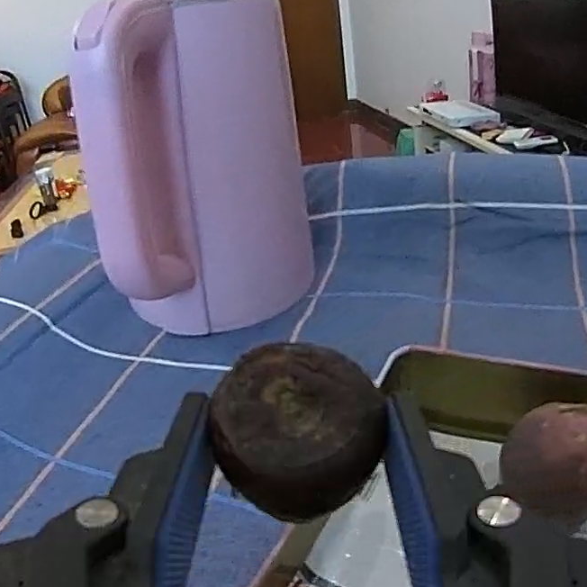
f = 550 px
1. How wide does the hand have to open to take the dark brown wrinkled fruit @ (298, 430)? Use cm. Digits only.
3.6
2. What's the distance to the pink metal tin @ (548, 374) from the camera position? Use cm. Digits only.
20.6
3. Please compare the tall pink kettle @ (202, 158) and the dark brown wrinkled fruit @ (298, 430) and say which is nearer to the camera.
dark brown wrinkled fruit
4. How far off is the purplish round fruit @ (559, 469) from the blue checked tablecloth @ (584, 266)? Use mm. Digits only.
220
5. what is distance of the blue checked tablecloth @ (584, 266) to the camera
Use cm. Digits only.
34.3
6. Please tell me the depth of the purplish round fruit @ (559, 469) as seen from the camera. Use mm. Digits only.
164
